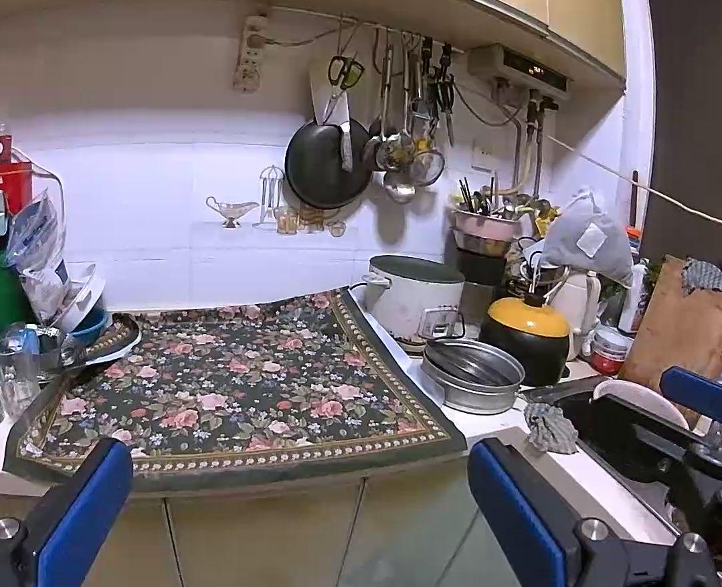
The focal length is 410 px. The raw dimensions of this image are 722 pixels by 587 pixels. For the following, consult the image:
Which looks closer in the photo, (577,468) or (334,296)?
(577,468)

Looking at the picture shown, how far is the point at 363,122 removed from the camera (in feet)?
3.116

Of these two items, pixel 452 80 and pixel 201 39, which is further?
pixel 452 80

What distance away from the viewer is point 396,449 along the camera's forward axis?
0.617 meters

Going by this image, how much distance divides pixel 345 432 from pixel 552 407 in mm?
413

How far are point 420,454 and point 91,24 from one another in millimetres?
1127

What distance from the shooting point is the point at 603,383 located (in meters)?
0.821

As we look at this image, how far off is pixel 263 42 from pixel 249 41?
0.033m

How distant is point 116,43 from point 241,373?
0.803m

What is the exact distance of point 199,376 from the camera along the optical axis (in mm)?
727

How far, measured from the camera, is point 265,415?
0.649 meters

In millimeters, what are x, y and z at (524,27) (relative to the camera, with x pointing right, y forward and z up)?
(399, 752, 614)

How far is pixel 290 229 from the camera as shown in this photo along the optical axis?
1.004 metres

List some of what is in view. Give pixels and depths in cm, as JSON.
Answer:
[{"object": "floral cloth", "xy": [233, 389], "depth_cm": 70.7}]

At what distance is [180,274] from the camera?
3.030 ft

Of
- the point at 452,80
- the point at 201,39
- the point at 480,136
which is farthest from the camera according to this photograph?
the point at 480,136

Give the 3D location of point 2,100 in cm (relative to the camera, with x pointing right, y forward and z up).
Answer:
(-79.5, 59.9, 48.2)

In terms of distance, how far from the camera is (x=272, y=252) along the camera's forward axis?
3.291 feet
